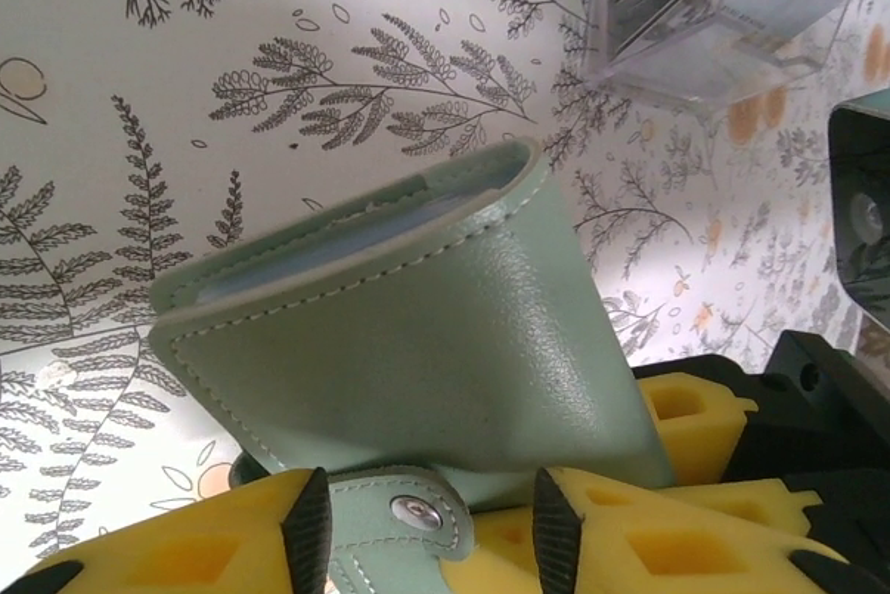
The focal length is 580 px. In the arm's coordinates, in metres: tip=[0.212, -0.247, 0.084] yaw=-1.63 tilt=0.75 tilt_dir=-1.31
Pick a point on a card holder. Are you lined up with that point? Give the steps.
Card holder: pixel (422, 324)
Spot straight below the gripper: (410, 480)
Error right in the image ≈ -0.005 m (measured in the arm's xy plane; from this camera angle, the point appears right of the landing spot)
Error up in the image ≈ 0.031 m
Image right, in the arm's axes = (cos(yaw), sin(yaw)) = (cos(-1.63), sin(-1.63)) = (-0.059, -0.998)
Image up, in the arm's axes = (-sin(yaw), cos(yaw)) = (0.998, -0.059)
Move = error right × image right + error up × image up = -0.005 × (-0.059, -0.998) + 0.031 × (0.998, -0.059) = (0.031, 0.003) m
Goal = tip + move = (0.212, -0.247) + (0.031, 0.003) = (0.243, -0.244) m
Length of the move = √(0.031² + 0.003²) = 0.031 m
Lined up (within 0.02 m)? 0.031 ≥ 0.02, so no
